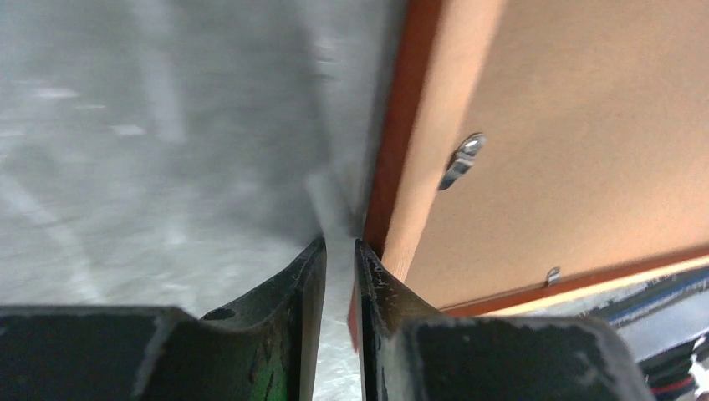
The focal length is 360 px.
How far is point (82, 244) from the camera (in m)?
0.11
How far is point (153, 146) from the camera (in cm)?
9.6
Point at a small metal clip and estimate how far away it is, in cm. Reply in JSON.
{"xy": [464, 158], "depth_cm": 13.2}
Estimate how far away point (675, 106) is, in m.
0.14
